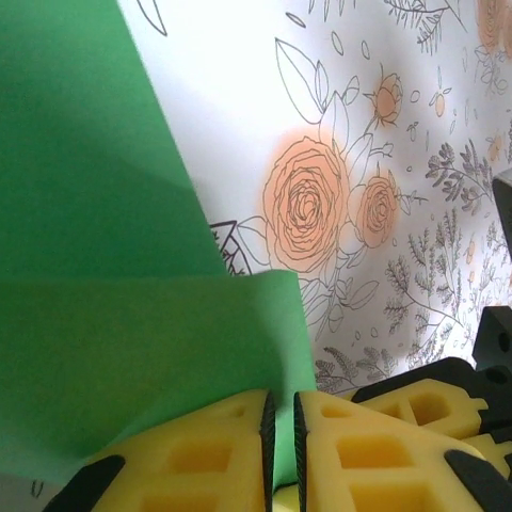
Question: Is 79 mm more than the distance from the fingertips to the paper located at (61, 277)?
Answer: Yes.

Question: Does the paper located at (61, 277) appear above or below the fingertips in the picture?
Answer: Above.

